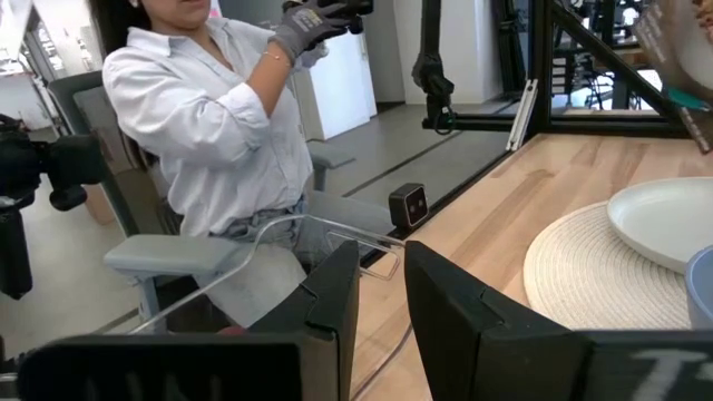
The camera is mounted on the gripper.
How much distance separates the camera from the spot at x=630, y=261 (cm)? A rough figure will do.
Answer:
about 35 centimeters
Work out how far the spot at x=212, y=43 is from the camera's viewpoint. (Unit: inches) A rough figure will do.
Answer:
about 25 inches
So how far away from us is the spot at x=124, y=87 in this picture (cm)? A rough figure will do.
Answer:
about 54 centimeters
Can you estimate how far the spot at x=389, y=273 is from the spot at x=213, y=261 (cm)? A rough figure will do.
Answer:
about 26 centimeters
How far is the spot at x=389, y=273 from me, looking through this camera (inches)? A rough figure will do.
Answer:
about 17 inches
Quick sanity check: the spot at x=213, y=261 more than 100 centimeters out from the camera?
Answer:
no
